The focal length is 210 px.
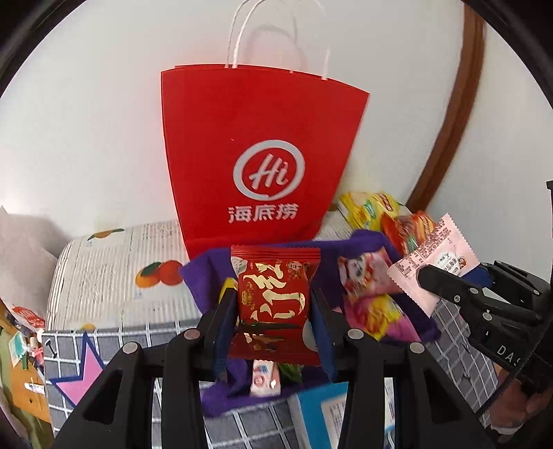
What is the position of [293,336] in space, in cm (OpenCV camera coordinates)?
(1.1, 5.0, 10.2)

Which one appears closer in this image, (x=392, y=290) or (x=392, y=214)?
(x=392, y=290)

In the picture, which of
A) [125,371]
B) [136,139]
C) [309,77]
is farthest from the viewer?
[136,139]

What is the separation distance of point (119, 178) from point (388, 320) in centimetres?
45.4

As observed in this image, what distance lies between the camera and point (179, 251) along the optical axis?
32.8 centimetres

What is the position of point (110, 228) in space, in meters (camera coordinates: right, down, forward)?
(-0.317, -0.022, 0.327)

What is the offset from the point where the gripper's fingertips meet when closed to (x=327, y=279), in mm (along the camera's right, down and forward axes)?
(87, 28, 193)

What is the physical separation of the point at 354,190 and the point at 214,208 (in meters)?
0.373

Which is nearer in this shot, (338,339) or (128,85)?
(338,339)

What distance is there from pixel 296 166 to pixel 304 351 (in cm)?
20.0

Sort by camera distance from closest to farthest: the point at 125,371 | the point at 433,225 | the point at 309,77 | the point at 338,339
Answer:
the point at 125,371 → the point at 338,339 → the point at 309,77 → the point at 433,225

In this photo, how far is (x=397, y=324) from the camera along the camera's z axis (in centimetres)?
22.3

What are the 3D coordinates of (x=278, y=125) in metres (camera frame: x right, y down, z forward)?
(0.006, -0.115, 0.192)

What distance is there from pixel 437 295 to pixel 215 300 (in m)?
0.238

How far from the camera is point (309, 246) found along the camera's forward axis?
1.083 feet

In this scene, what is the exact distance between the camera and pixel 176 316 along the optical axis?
0.823 feet

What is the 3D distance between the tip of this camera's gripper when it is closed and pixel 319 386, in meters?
0.127

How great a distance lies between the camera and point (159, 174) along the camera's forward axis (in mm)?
305

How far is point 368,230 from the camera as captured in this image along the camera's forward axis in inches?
14.74

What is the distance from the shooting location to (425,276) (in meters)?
0.123

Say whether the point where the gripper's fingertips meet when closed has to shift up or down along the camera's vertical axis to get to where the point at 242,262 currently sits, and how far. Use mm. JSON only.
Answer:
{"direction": "up", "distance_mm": 22}

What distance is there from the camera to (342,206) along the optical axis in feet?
1.459

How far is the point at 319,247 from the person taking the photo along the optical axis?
1.096ft

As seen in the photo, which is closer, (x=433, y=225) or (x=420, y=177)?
(x=433, y=225)

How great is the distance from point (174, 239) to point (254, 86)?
281 millimetres

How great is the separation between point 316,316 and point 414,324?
0.926 feet

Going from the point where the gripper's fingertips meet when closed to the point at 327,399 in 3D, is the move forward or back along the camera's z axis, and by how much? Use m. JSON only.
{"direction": "forward", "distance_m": 0.028}
